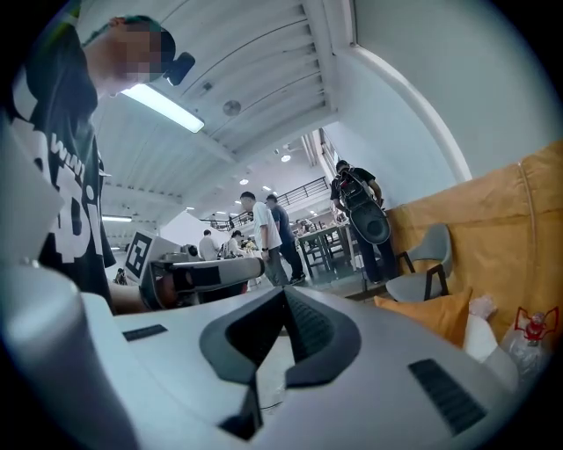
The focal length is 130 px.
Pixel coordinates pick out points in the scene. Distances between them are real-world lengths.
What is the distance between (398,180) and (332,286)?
1580mm

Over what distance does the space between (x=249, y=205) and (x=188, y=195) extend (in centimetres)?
201.3

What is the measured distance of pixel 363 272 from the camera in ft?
5.58

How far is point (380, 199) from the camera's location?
1.34 metres

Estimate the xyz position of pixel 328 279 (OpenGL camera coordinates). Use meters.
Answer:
(0.726, -0.961, -1.948)

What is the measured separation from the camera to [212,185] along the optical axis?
8.137 feet

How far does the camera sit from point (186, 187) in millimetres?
2635

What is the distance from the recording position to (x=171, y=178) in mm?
2149

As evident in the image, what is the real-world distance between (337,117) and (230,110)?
5.638ft

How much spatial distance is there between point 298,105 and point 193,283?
8.002ft

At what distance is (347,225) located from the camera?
72.80 inches

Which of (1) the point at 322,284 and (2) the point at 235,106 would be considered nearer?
(2) the point at 235,106

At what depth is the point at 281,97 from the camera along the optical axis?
1458mm

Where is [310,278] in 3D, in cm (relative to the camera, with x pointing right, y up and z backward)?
(50.5, -105.8, -225.8)

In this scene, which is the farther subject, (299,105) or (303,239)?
(303,239)

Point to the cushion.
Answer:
[432, 315]

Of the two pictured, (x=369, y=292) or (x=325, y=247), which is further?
(x=325, y=247)

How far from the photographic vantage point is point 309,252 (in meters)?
2.49
